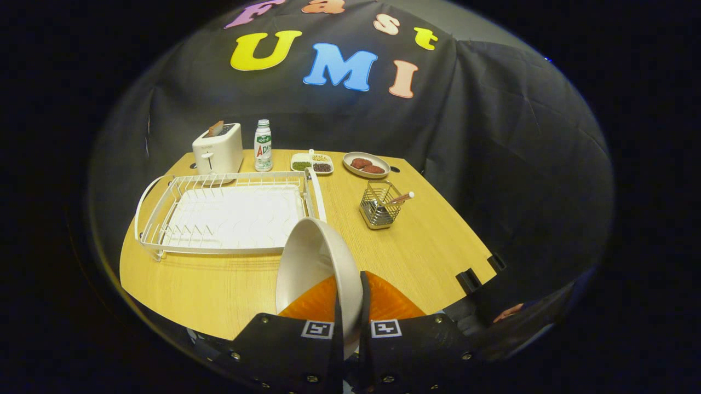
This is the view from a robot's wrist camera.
| viewer distance to the desk seen at 427,246 | 42 cm |
| pixel 230,303 camera range | 21 cm |
| viewer distance to the basket seen at 379,207 | 42 cm |
| the basket seen at 379,207 / pixel 236,202 distance | 36 cm |
| spatial distance the rack seen at 230,213 to the desk seen at 427,246 | 50 cm |
| the rack seen at 230,213 depth from viewpoint | 36 cm |
